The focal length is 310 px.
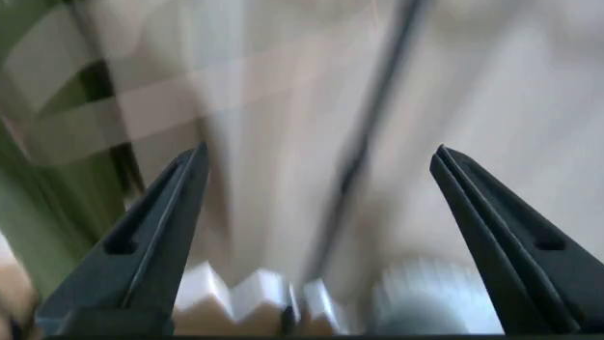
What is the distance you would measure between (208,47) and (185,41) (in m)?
0.04

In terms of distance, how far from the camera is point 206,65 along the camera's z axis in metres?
0.50

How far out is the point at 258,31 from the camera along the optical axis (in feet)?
1.52

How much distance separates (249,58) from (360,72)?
0.579 ft

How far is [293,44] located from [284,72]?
0.05m

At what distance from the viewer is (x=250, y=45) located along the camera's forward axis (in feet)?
1.57

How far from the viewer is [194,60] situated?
497mm

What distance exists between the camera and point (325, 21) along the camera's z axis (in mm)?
454

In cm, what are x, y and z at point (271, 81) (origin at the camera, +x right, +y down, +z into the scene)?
(-5.0, -14.5, 52.1)

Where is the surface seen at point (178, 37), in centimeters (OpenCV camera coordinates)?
(-18.4, -19.9, 47.2)

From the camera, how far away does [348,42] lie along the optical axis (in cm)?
47.3

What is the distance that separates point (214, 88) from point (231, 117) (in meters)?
0.06

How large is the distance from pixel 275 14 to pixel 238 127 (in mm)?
215

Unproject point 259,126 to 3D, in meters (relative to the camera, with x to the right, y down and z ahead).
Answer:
(-0.079, -0.081, 0.585)

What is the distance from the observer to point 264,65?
1.641 ft

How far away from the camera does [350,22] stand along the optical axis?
0.45 m

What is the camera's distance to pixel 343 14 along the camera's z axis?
0.45 meters
